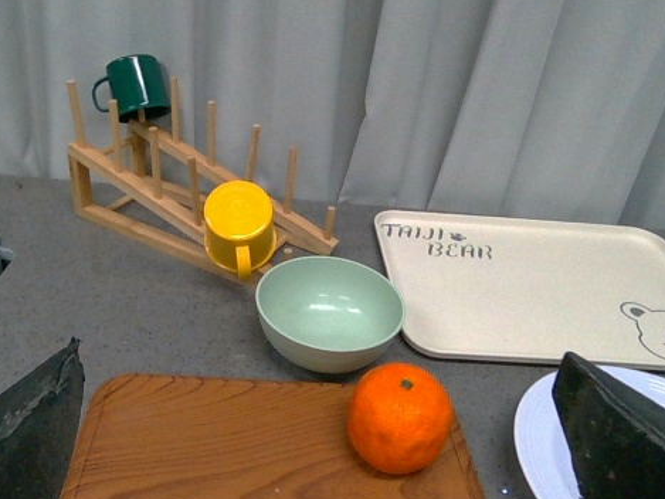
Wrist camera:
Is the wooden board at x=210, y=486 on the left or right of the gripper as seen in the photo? Going by the photo, left.
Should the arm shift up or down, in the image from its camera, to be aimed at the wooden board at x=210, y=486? The answer is down.
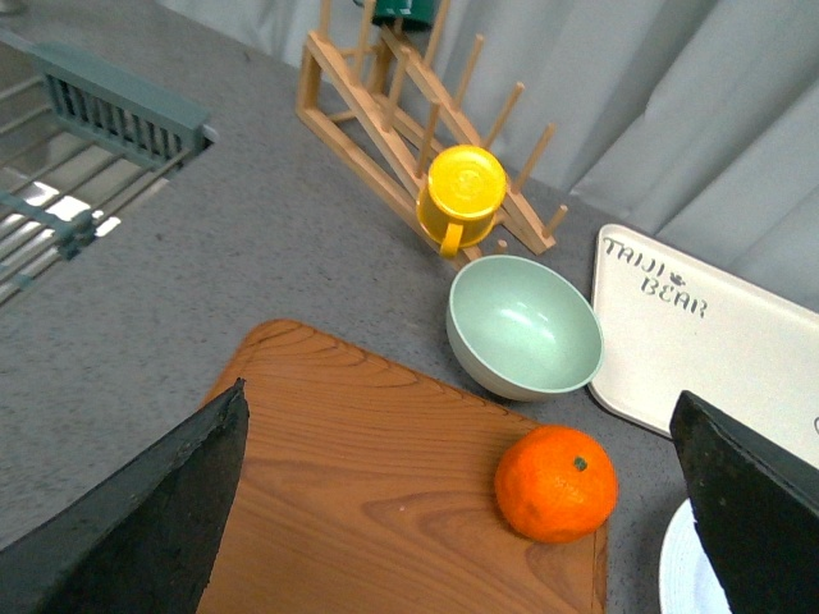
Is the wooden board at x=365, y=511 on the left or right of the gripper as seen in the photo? Going by the photo, left.
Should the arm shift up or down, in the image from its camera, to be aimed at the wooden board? The answer is down.
